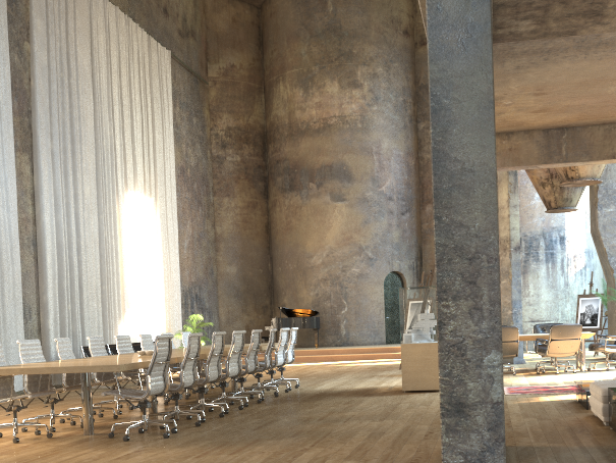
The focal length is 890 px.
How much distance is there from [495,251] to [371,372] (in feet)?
41.3

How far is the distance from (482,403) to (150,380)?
3738mm

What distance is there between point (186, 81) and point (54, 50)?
8.97 meters

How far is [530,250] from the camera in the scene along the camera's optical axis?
87.8 feet

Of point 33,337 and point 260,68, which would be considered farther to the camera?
point 260,68

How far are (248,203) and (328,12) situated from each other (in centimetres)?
633

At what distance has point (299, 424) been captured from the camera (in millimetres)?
9356

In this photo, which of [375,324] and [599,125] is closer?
[599,125]

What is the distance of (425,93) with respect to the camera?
29818mm

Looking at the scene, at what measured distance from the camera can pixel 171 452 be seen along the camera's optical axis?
7631 mm

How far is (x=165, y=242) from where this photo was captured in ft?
78.6

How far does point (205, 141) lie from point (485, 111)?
22840mm

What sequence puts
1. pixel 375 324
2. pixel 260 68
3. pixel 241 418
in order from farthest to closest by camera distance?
pixel 260 68
pixel 375 324
pixel 241 418

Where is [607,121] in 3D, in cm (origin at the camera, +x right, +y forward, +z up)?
(440, 1349, 158)

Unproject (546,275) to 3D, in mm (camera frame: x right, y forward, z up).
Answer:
(7098, 26681, -1324)

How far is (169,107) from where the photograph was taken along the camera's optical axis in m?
25.2

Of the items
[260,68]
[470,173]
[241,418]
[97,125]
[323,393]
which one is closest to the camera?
[470,173]

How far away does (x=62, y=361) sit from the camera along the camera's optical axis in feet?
32.8

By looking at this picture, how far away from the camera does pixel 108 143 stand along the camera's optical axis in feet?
68.2

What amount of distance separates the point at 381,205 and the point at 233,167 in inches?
197

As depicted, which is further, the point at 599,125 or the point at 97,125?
the point at 97,125

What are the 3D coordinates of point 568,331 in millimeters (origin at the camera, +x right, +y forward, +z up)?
(4558, 15516, -1746)

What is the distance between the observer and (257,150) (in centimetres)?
3015
